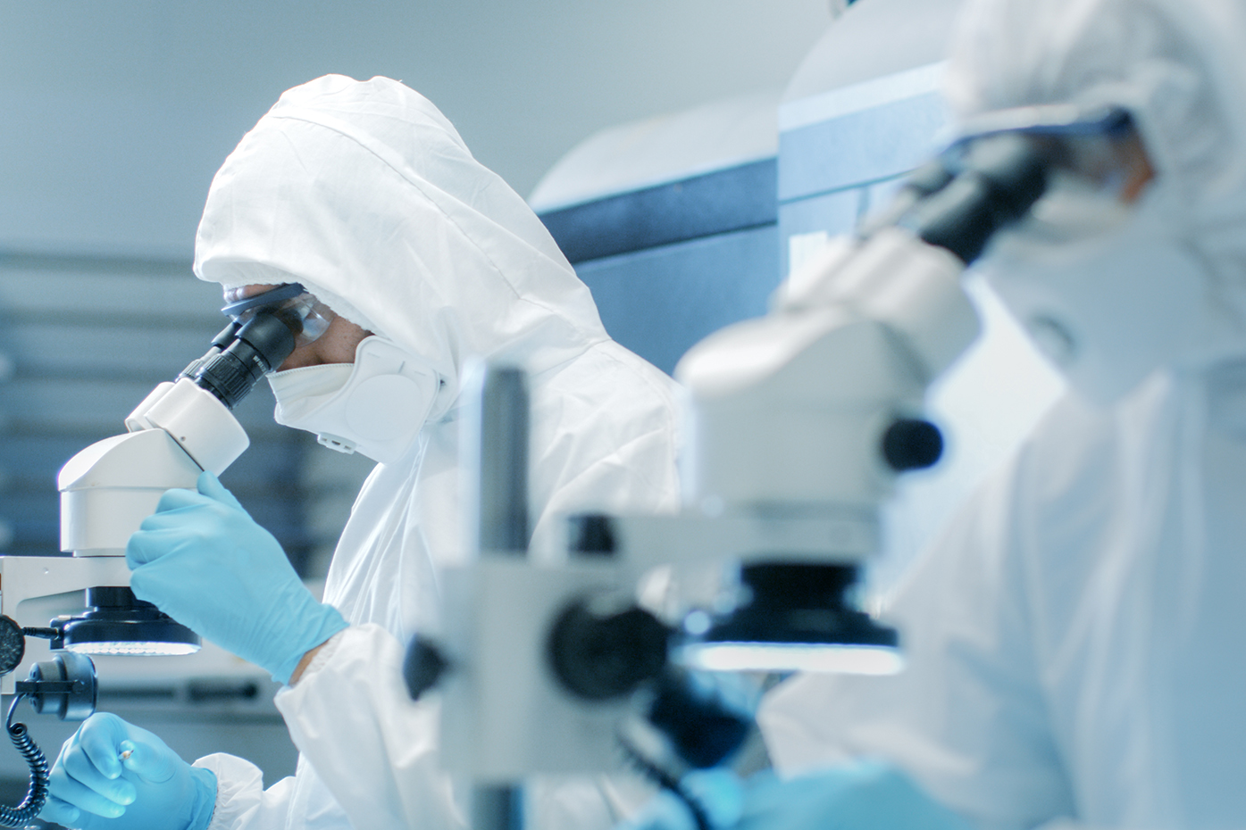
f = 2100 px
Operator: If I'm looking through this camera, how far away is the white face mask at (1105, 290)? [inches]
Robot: In this image, the depth of the white face mask at (1105, 290) is roughly 36.3 in.
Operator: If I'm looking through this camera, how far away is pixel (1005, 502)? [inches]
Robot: In this image, the depth of pixel (1005, 502) is roughly 44.3 in.
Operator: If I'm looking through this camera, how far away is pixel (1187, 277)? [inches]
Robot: In this image, the depth of pixel (1187, 277) is roughly 36.6 in.
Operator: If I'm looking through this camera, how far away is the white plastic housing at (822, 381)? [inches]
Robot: In this image, the depth of the white plastic housing at (822, 381) is roughly 32.5 in.
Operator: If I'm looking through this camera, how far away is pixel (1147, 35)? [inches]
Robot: In this image, the depth of pixel (1147, 35) is roughly 36.8 in.
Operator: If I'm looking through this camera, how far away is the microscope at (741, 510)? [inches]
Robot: In this image, the depth of the microscope at (741, 510) is roughly 33.4 in.
